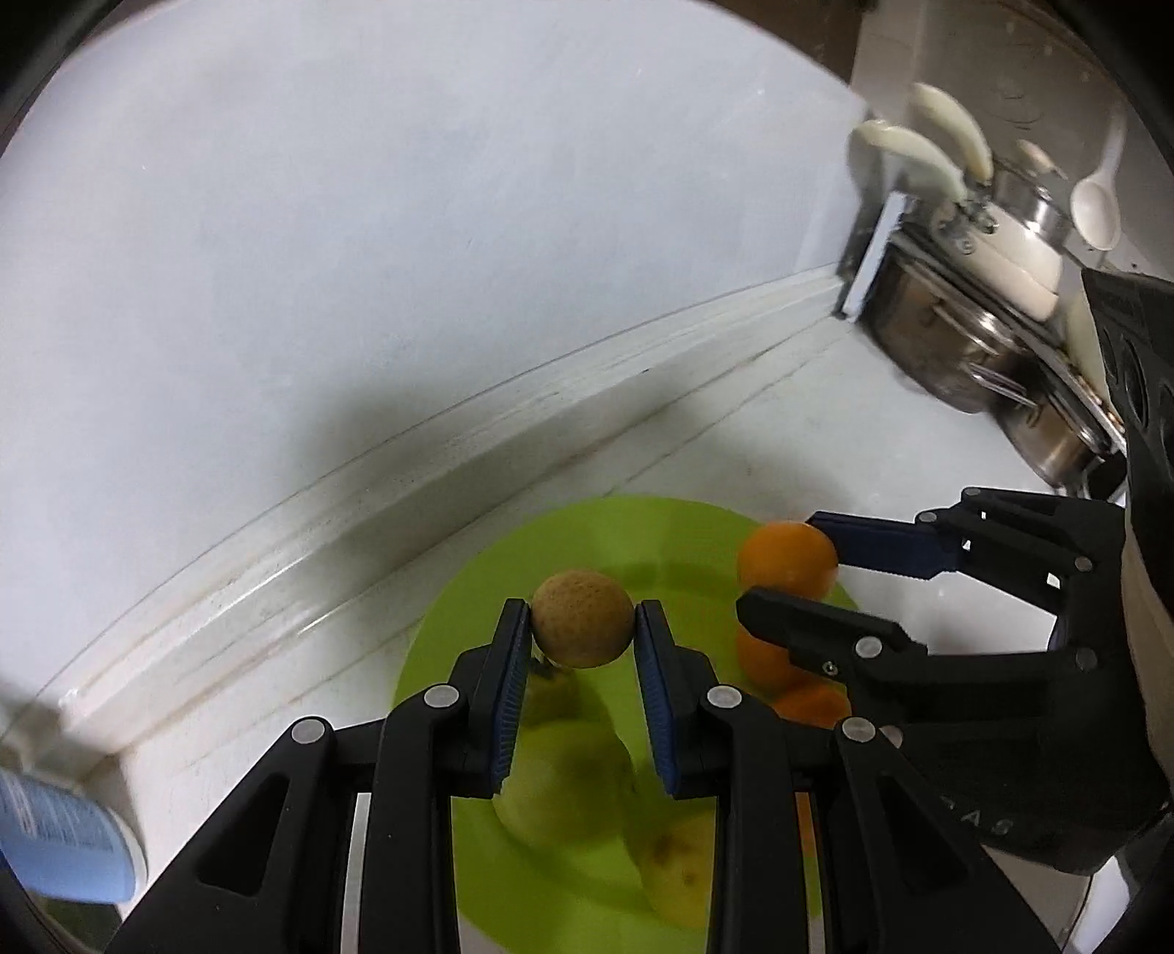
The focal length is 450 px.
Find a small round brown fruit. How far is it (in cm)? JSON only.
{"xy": [582, 621], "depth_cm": 11.1}
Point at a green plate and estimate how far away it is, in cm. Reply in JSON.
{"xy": [470, 624], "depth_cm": 17.8}
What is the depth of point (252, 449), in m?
0.130
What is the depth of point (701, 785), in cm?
6.6
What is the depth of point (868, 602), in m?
0.218
